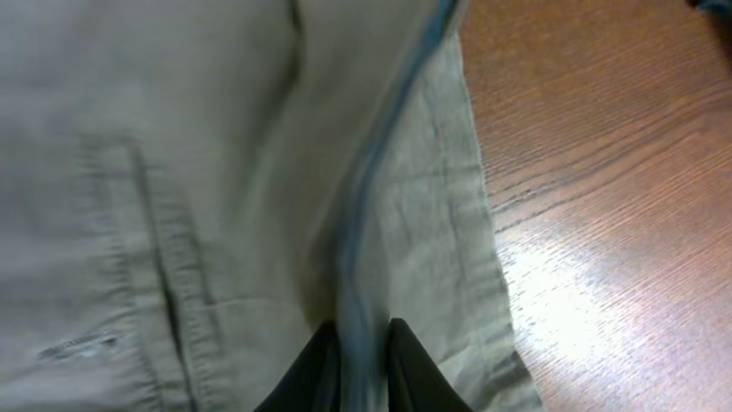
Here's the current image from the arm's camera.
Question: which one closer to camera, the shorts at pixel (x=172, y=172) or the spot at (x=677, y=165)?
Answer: The shorts at pixel (x=172, y=172)

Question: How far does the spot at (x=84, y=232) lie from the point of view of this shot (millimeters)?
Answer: About 151 millimeters

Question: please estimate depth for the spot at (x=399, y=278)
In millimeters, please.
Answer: About 187 millimeters

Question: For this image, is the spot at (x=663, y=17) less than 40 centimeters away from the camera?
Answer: Yes

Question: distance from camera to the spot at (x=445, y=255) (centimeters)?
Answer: About 19.5 centimeters

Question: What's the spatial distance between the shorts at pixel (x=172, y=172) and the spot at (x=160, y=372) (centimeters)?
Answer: About 8.6 centimeters

